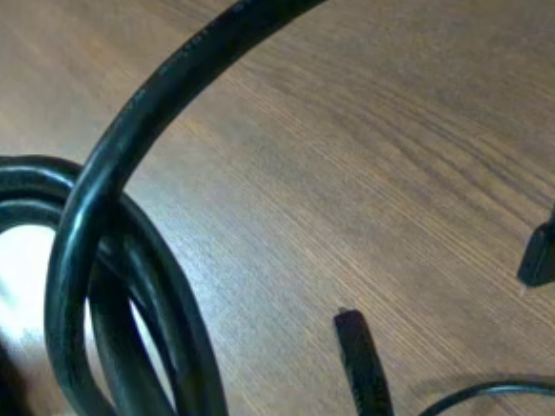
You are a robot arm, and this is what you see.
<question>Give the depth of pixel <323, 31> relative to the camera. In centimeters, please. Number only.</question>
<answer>44</answer>
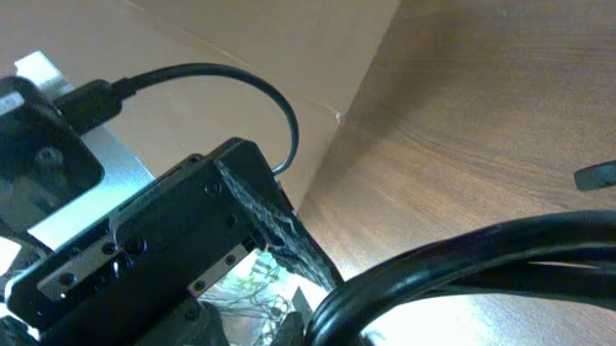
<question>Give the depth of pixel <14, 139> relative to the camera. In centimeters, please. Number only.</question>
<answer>14</answer>
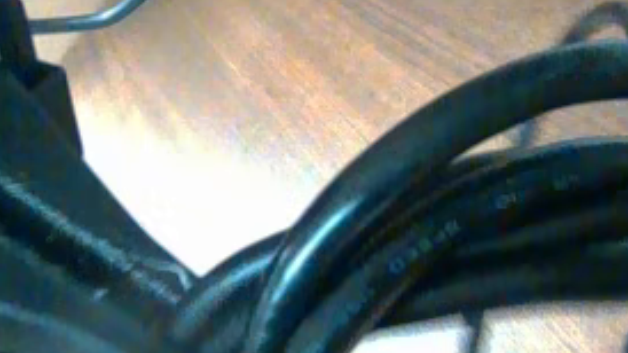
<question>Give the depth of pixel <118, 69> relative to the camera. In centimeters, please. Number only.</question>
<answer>85</answer>
